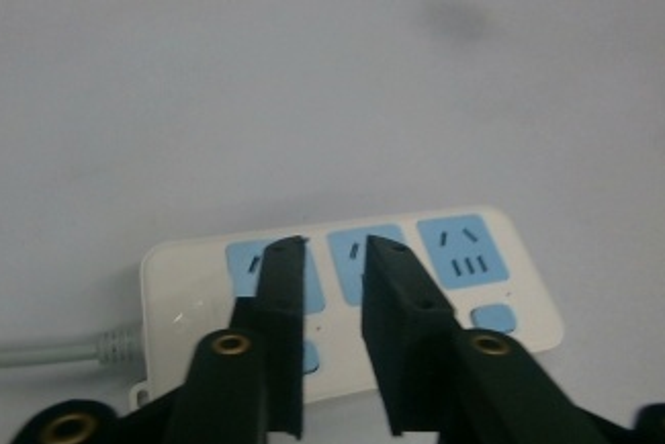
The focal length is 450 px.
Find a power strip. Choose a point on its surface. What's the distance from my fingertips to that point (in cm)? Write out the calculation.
Where the fingertips would meet: pixel (332, 275), depth ≈ 11.4 cm
Power strip: pixel (199, 271), depth ≈ 17.1 cm
Forward = object depth - fingertip depth = 17.1 - 11.4 = 5.7 cm
Right of the fingertips ≈ -4.6 cm
Down from the fingertips ≈ 0.2 cm
Distance = sqrt(forward^2 + right^2 + down^2) = sqrt(5.7^2 + (-4.6)^2 + 0.2^2) = 7.3 cm
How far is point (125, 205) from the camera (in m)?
0.217
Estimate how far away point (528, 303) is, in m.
0.188
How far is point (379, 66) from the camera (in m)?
0.294
